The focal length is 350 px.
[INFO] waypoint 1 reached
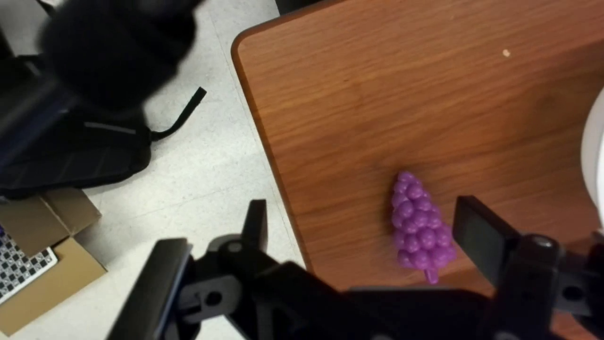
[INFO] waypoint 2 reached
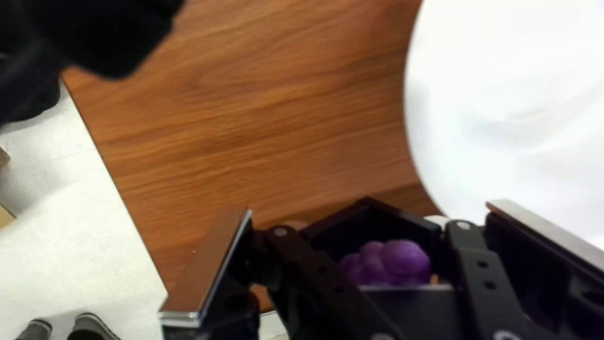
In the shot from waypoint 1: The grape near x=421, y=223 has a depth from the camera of 25cm.
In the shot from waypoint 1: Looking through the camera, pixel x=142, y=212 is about 106cm away.
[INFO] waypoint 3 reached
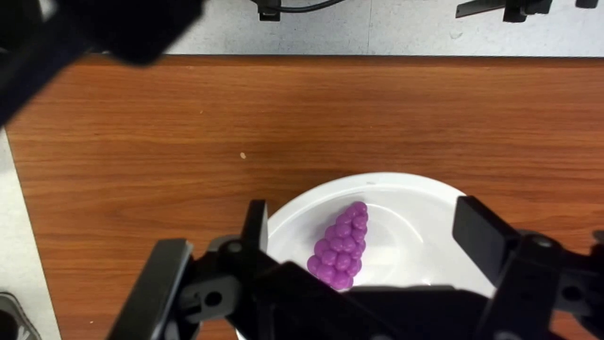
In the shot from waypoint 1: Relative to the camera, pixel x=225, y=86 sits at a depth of 96cm.
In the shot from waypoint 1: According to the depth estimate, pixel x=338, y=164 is 27cm from the camera.
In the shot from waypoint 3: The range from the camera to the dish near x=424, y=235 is 29cm.
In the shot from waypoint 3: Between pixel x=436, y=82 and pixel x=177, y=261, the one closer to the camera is pixel x=177, y=261.
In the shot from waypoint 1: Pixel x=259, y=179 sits 103cm from the camera.
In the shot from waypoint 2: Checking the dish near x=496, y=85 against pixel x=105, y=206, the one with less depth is the dish near x=496, y=85.
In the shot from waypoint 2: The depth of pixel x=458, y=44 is 20cm.
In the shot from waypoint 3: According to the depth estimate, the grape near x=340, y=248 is 28cm from the camera.
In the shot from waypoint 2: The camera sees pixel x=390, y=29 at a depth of 21cm.
